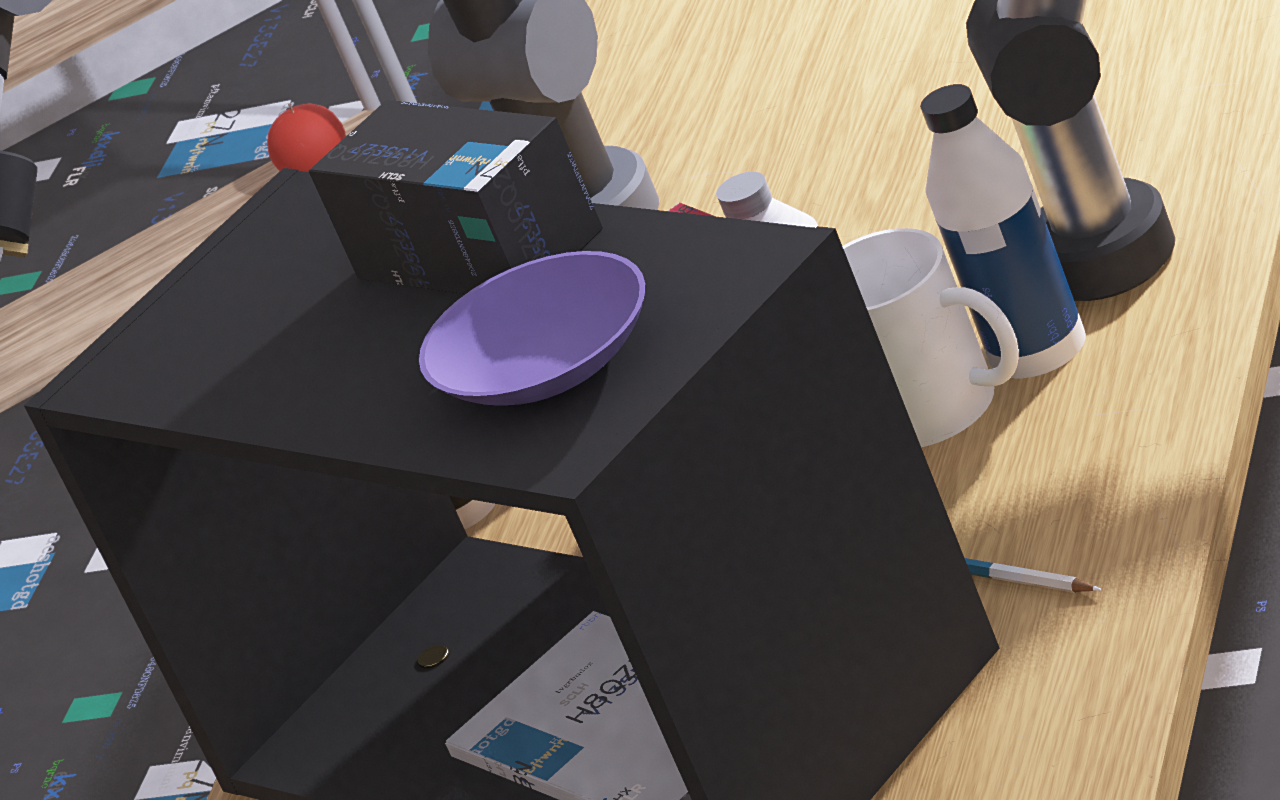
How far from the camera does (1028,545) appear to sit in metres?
2.453

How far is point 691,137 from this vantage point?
2.966 metres

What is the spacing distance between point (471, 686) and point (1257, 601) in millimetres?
1077

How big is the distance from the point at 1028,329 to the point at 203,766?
1.359 metres

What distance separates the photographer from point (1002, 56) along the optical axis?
2.543 m

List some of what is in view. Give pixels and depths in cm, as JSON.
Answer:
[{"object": "bottle", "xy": [998, 234], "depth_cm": 253.6}, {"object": "coin", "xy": [432, 656], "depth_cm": 254.3}]

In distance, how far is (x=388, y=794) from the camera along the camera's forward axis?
245.1cm

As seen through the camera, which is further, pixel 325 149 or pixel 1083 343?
pixel 325 149

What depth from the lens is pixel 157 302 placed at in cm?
243.5

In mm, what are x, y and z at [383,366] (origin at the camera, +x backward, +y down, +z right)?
(-2292, -17, -131)

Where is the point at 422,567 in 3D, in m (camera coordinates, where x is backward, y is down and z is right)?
(-2.613, 0.097, -0.126)

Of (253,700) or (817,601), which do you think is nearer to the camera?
(817,601)

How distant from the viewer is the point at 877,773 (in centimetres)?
231.9

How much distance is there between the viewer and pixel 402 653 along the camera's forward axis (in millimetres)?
2560

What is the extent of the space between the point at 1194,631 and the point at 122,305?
2259mm

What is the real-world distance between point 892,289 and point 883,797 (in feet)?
1.294

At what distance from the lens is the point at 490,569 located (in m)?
2.600

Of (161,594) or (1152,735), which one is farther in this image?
(161,594)
